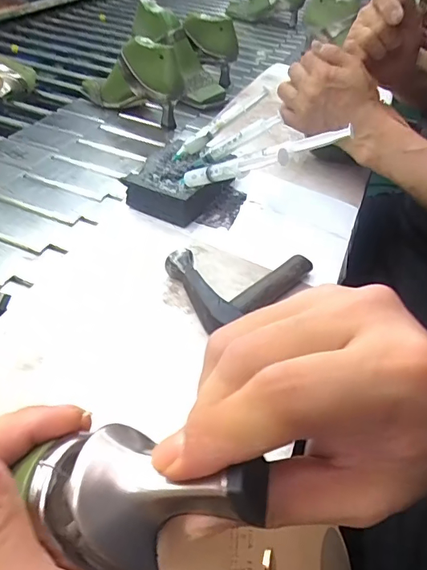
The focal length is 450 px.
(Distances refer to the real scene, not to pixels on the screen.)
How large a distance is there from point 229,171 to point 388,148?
215 millimetres

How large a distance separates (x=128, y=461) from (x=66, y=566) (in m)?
0.039

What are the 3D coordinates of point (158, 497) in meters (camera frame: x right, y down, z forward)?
(-0.018, 0.070, 0.150)

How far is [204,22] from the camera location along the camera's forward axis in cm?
90.9

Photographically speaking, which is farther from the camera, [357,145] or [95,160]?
[95,160]

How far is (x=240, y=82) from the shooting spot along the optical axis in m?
1.019

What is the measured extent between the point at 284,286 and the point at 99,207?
0.305m

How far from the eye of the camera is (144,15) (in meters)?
0.861

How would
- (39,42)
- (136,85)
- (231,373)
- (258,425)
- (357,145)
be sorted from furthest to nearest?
(39,42)
(136,85)
(357,145)
(231,373)
(258,425)

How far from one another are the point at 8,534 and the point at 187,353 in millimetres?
254

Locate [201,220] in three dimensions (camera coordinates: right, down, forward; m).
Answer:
(-0.013, -0.071, 0.497)

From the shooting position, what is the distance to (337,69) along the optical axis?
1.698ft

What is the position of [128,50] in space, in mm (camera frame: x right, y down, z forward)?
(-141, -392, 754)

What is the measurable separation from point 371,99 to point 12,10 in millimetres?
1096

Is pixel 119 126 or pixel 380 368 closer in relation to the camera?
pixel 380 368

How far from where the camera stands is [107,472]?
0.152 m

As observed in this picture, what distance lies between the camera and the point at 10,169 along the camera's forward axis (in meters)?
0.646

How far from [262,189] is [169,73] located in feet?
1.077

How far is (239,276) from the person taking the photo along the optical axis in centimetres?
43.5

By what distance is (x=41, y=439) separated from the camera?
0.556ft

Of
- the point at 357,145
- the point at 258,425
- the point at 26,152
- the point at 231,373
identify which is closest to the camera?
the point at 258,425

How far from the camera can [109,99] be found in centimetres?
82.6
